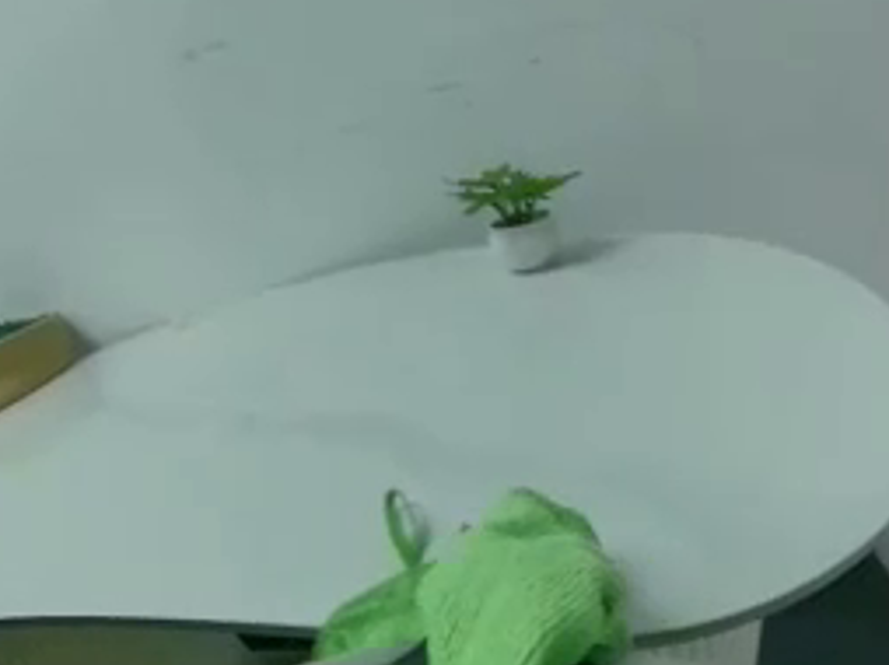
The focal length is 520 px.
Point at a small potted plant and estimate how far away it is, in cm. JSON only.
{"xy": [523, 229], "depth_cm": 43.3}
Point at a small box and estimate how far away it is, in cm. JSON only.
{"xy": [26, 362], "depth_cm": 62.7}
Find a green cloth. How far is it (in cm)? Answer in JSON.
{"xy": [523, 596], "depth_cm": 9.5}
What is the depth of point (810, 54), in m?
0.511
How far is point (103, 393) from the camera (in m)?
0.509
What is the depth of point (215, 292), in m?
0.694
